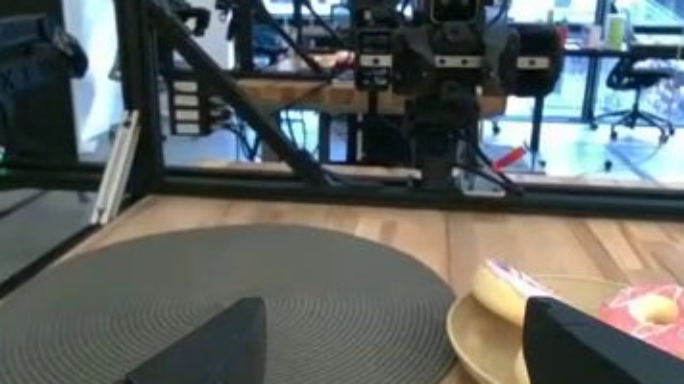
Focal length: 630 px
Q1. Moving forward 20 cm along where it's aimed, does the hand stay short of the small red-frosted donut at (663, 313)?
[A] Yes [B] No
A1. A

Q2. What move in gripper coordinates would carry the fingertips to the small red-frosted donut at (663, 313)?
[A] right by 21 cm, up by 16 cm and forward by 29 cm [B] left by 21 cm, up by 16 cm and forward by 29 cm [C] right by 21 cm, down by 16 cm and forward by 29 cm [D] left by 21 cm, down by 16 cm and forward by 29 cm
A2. C

